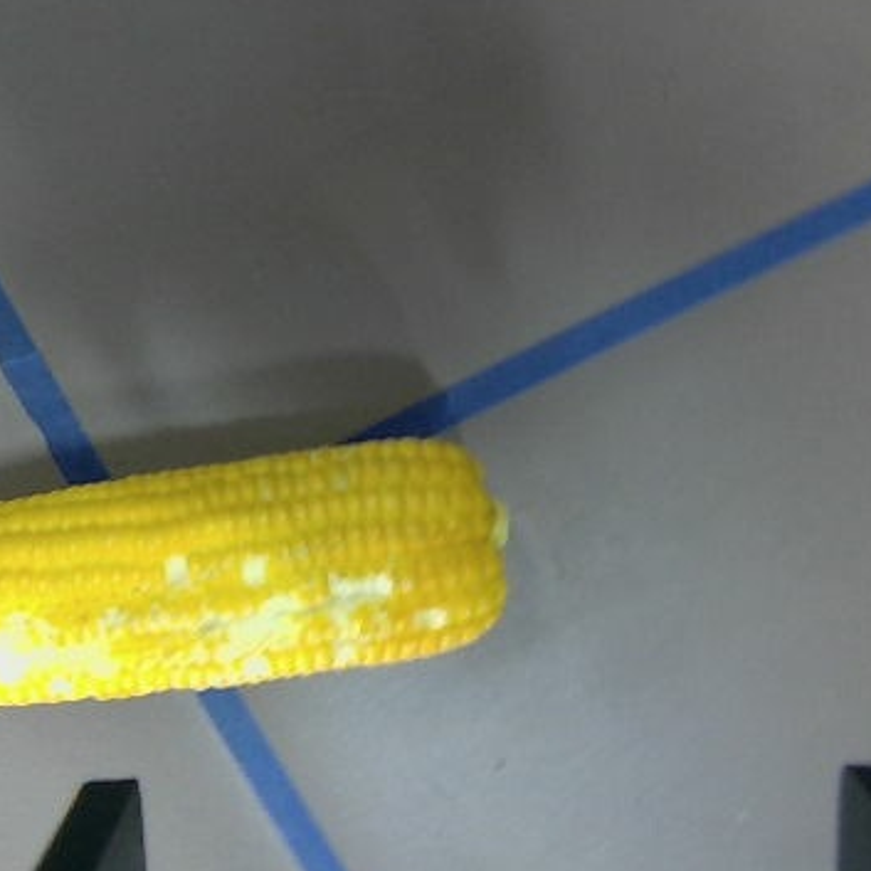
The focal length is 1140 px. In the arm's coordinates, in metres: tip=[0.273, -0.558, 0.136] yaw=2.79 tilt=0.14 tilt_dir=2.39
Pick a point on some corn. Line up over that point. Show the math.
Corn: pixel (284, 566)
Where the gripper would land: (400, 584)
Offset right in the image ≈ -0.025 m
Offset up in the image ≈ 0.006 m
Image right, in the arm's axes = (cos(yaw), sin(yaw)) = (cos(2.79), sin(2.79)) = (-0.939, 0.344)
Image up, in the arm's axes = (-sin(yaw), cos(yaw)) = (-0.344, -0.939)
Move = offset right * image right + offset up * image up = -0.025 * (-0.939, 0.344) + 0.006 * (-0.344, -0.939) = (0.021, -0.014) m
Target = tip + move = (0.273, -0.558) + (0.021, -0.014) = (0.294, -0.572) m
Length of the move = sqrt(0.021^2 + (-0.014)^2) = 0.025 m
Already lined up (within 0.02 m)? 0.025 >= 0.02, so no
